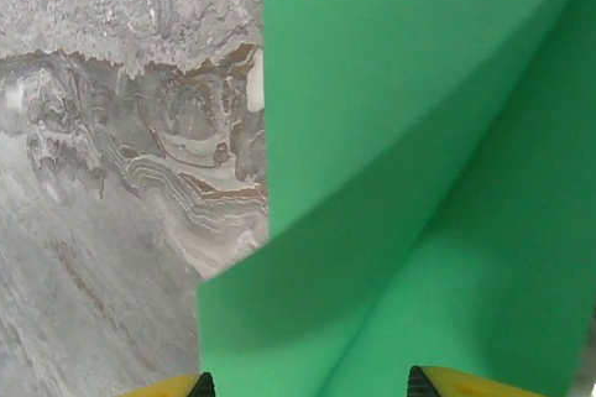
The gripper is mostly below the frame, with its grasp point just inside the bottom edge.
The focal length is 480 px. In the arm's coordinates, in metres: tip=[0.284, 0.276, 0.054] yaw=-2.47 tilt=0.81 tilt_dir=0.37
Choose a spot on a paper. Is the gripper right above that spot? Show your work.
Paper: pixel (456, 119)
Going straight down, the gripper lands at: (414, 328)
Gap right in the picture ≈ 0.008 m
Gap up in the picture ≈ 0.051 m
Picture right, in the arm's axes = (cos(yaw), sin(yaw)) = (cos(-2.47), sin(-2.47)) = (-0.783, -0.622)
Picture up, in the arm's axes = (-sin(yaw), cos(yaw)) = (0.622, -0.783)
Move = gap right * picture right + gap up * picture up = 0.008 * (-0.783, -0.622) + 0.051 * (0.622, -0.783) = (0.025, -0.045) m
Goal = tip + move = (0.284, 0.276) + (0.025, -0.045) = (0.309, 0.231) m
Distance to move = sqrt(0.025^2 + (-0.045)^2) = 0.051 m
Lined up (within 0.02 m)? 0.051 >= 0.02, so no
